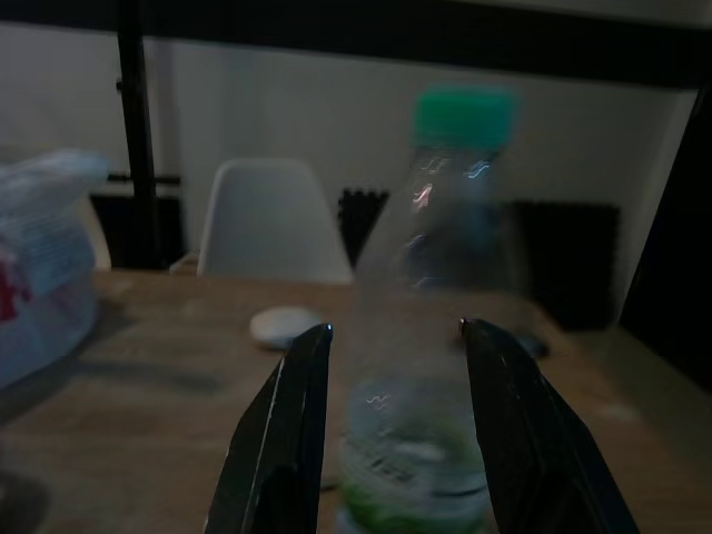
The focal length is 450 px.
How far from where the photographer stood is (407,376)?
0.148 metres

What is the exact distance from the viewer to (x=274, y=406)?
0.076 meters

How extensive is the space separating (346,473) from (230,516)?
0.416ft

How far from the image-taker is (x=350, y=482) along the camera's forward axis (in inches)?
6.88

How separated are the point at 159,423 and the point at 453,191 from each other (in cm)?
25.6

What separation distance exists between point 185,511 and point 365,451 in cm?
13.1

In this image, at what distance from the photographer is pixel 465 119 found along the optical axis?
0.140 metres

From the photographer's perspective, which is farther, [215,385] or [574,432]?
[215,385]

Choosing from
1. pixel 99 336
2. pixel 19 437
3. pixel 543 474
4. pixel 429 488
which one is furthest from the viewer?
pixel 99 336

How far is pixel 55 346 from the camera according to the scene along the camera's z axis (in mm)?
336

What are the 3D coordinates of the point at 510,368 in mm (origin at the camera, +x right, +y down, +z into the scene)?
(28, 20, 84)

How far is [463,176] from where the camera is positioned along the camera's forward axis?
143 mm

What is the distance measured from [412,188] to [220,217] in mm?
908

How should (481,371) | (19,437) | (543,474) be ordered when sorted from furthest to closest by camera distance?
(19,437), (481,371), (543,474)

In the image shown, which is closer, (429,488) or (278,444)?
(278,444)

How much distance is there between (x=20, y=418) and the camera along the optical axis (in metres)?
0.291

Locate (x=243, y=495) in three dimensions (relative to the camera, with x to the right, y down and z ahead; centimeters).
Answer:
(-1.6, 3.2, 6.2)

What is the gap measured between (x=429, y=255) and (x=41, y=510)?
24.2 cm

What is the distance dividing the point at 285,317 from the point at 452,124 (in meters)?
0.294

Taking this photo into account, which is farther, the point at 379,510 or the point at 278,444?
the point at 379,510

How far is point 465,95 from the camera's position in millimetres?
141

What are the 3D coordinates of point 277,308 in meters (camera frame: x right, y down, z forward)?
(-0.073, 0.044, 0.420)

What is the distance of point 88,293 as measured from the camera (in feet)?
1.262
